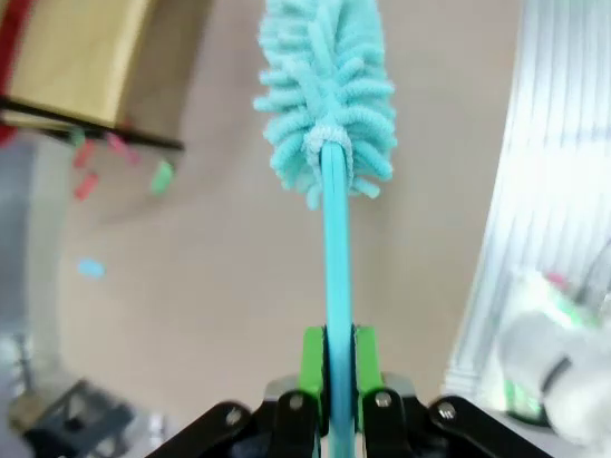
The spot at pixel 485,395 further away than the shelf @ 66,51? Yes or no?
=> Yes
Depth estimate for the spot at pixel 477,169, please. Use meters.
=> 0.448 meters from the camera.
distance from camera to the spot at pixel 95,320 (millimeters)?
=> Close to 566 millimeters.
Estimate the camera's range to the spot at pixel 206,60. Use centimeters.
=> Its depth is about 50.5 centimeters.
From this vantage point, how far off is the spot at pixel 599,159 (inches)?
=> About 21.0 inches from the camera.
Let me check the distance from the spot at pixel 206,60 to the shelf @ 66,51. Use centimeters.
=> Roughly 19.5 centimeters in a straight line.
